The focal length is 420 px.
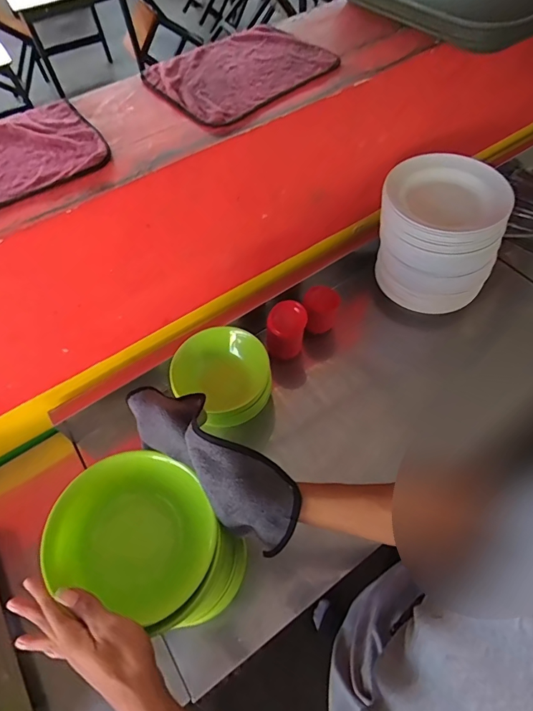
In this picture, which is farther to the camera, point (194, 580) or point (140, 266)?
point (140, 266)

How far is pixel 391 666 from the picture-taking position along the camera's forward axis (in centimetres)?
41.2

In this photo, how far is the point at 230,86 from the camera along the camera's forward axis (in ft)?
2.257

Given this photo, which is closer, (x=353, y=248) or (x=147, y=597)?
(x=147, y=597)

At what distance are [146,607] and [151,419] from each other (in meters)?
0.188

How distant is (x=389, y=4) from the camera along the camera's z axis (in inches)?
29.04

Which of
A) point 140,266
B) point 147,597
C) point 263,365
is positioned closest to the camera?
point 147,597

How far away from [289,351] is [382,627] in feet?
1.613

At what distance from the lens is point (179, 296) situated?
0.788m

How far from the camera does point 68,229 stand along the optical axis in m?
0.556

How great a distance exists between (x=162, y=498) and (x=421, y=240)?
606 mm

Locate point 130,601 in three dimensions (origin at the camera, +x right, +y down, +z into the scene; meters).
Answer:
(-0.135, 0.242, 0.417)

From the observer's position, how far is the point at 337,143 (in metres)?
0.770

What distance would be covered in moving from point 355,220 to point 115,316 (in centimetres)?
56.4

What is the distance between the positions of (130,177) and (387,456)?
2.117ft

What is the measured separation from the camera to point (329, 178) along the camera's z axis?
0.809 meters

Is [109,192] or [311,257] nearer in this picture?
[109,192]

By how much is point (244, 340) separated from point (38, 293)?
336mm

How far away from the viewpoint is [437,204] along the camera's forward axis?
78.1 centimetres

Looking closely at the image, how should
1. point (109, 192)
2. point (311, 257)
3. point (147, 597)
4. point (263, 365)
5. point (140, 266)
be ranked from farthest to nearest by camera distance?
point (311, 257) → point (263, 365) → point (140, 266) → point (109, 192) → point (147, 597)

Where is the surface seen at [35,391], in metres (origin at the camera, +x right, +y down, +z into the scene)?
(-0.408, 0.063, 0.746)

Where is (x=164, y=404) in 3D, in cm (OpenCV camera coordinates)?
(-12.2, 5.8, 50.3)

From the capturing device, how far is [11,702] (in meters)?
0.568
